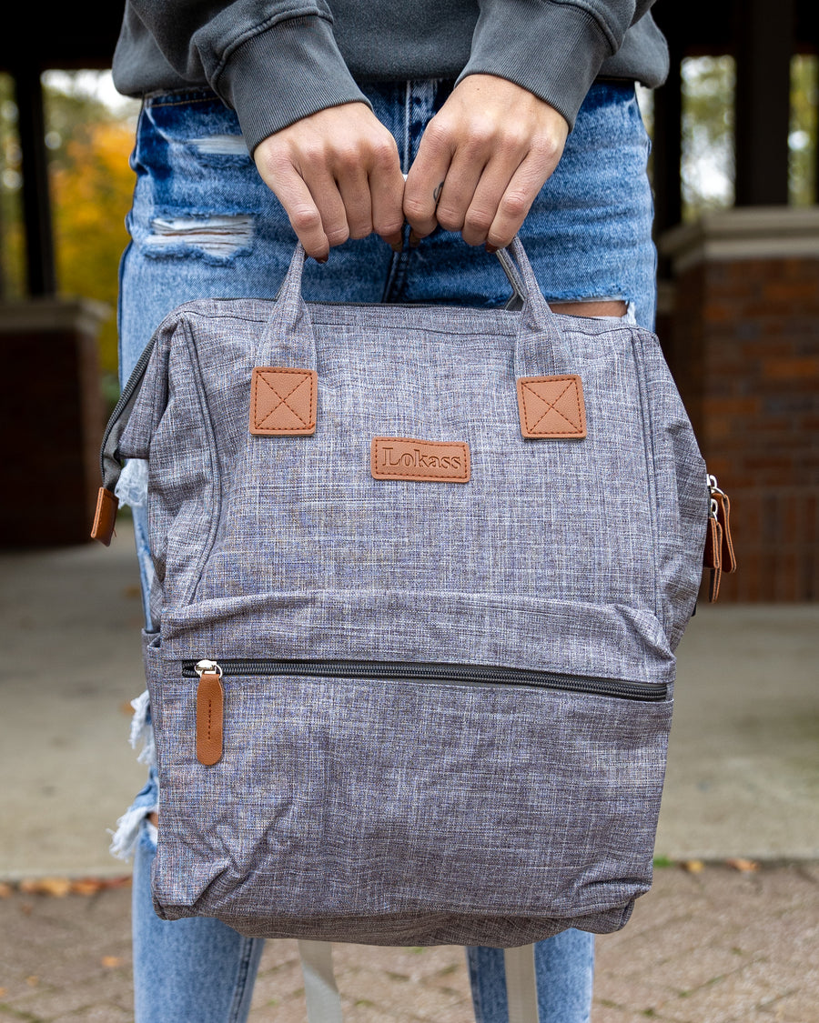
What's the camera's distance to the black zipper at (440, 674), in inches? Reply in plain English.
Around 38.2in.

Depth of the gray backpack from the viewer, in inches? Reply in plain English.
About 38.2in.

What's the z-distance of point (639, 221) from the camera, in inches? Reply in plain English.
I'd estimate 44.5in.

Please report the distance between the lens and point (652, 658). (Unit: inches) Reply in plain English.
39.2in or so.

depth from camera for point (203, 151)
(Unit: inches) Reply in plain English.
Maybe 42.5in.

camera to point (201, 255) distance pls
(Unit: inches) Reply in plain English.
Roughly 42.6in from the viewpoint.

